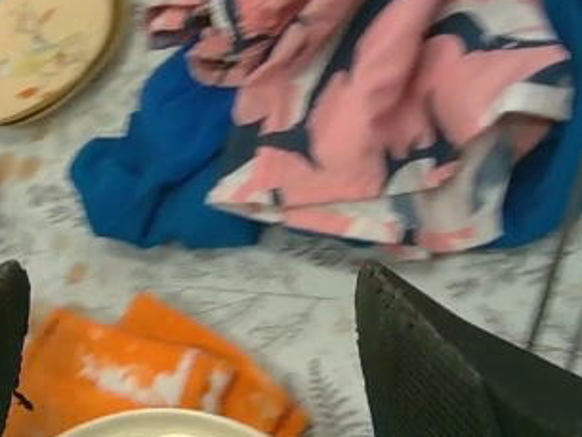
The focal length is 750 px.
How far off is pixel <443, 399> from whoever took this picture?
About 3.9 inches.
How far off is pixel <577, 6> from whoever took this picture?
About 18.8 inches.
How far off is pixel <292, 388> from whoever took this picture?
About 18.6 inches.
How far off is pixel <338, 353> from whoever took this picture?
About 18.5 inches.
